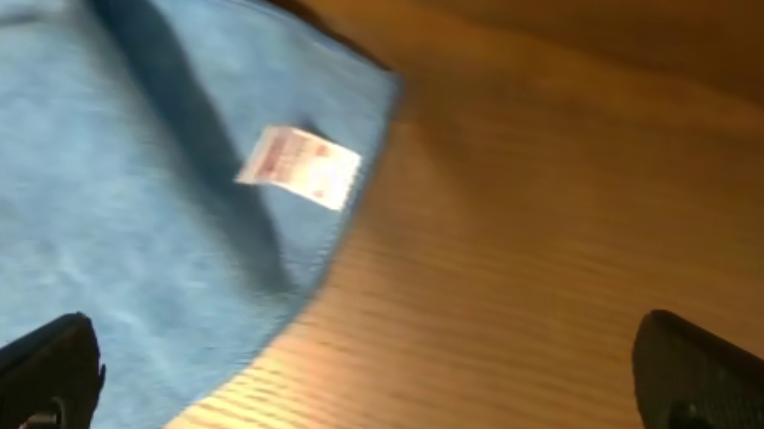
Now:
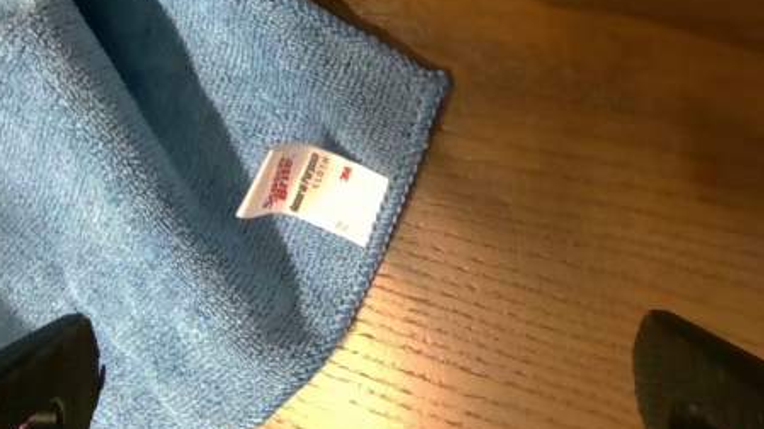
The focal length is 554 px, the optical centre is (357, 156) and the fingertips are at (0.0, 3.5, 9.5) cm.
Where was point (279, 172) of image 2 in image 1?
[270, 148]
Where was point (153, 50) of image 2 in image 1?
[158, 51]
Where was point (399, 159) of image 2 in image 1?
[366, 139]
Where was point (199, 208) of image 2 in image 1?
[204, 178]
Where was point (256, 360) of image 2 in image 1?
[247, 305]
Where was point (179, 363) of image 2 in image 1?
[177, 315]
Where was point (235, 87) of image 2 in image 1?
[230, 83]
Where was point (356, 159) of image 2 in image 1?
[332, 139]
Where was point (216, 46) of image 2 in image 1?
[214, 49]
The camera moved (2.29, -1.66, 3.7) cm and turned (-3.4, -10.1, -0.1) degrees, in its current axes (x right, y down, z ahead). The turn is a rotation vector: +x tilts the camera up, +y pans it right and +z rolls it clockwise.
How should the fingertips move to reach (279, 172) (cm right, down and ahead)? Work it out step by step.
Match in image 1: (270, 148)
Lens distortion: small
With the camera's turn undone = (270, 148) rotated by (3.4, 10.1, 0.1) degrees = (368, 115)
Shift in x = 368 - 279 = 89 px
Pixels from centre = 368 - 357 = 11 px
Depth = (focal length · move right - pixels from centre · move ahead) / shift = (554 · 2.29 - 11 · 3.7) / 89 = (1268.66 - 40.7) / 89 = 1227.96 / 89 = 13.8 cm
Right of the camera = (x - centre x) · depth / focal length = (279 - 357) · 13.8 / 554 = -1.9 cm
Down from the camera = (y - centre y) · depth / focal length = (172 - 156) · 13.8 / 554 = 0.4 cm
Offset = (right, down, depth) - fingertips = (-1.9, 0.4, 13.8) - (0.0, 3.5, 9.5) = (-1.9, -3.1, 4.3) cm
Between the fingers? no
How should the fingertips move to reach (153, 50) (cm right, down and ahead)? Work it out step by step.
Match in image 1: (158, 51)
Lens distortion: small
With the camera's turn undone = (158, 51) rotated by (3.4, 10.1, 0.1) degrees = (261, 22)
Shift in x = 261 - 153 = 108 px
Pixels from centre = 261 - 357 = -96 px
Depth = (focal length · move right - pixels from centre · move ahead) / shift = (554 · 2.29 - (-96) · 3.7) / 108 = (1268.66 - (-355.2)) / 108 = 1623.86 / 108 = 15.0 cm
Right of the camera = (x - centre x) · depth / focal length = (153 - 357) · 15.0 / 554 = -5.5 cm
Down from the camera = (y - centre y) · depth / focal length = (50 - 156) · 15.0 / 554 = -2.9 cm
Offset = (right, down, depth) - fingertips = (-5.5, -2.9, 15.0) - (0.0, 3.5, 9.5) = (-5.5, -6.4, 5.5) cm
Between the fingers? no
